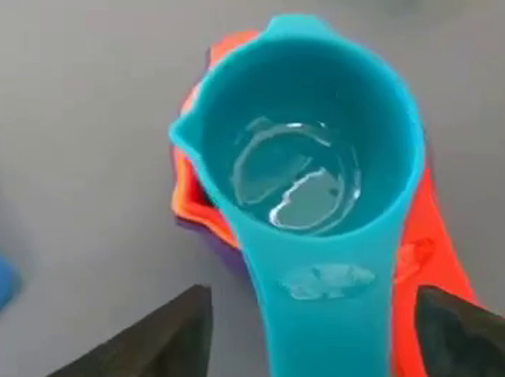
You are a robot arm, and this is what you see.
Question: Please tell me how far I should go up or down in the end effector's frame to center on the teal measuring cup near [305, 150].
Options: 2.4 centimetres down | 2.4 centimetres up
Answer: 2.4 centimetres up

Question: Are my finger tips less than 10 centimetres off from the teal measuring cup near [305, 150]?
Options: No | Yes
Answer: Yes

